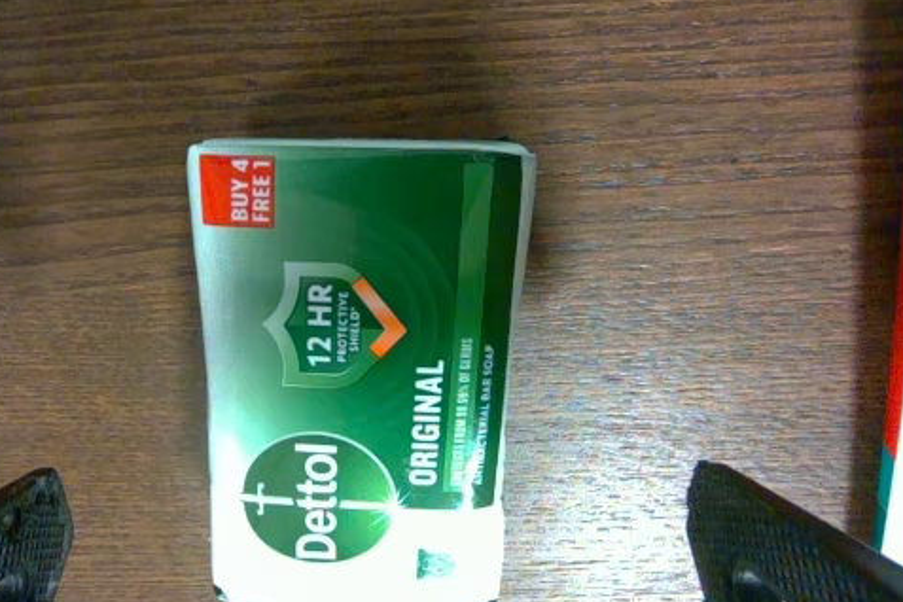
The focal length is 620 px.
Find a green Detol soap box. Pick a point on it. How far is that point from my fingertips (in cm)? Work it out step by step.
Where the fingertips would meet: at (360, 503), depth ≈ 9.5 cm
Green Detol soap box: at (360, 233), depth ≈ 9.7 cm
Ahead = object depth − fingertip depth = 9.7 − 9.5 = 0.2 cm
Right of the fingertips ≈ 0.0 cm
Down from the fingertips ≈ -4.2 cm
Total distance = √(ahead² + right² + down²) = √(0.2² + 0.0² + (-4.2)²) = 4.2 cm
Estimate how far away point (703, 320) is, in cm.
12.7
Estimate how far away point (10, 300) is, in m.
0.134
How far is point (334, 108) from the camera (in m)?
0.120
